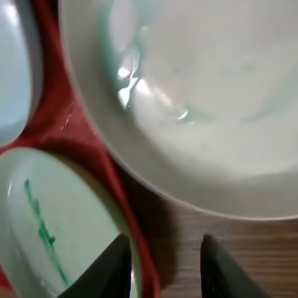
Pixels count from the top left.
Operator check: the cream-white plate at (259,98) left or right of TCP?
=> Right.
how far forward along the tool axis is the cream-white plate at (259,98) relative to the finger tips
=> 0.060 meters.
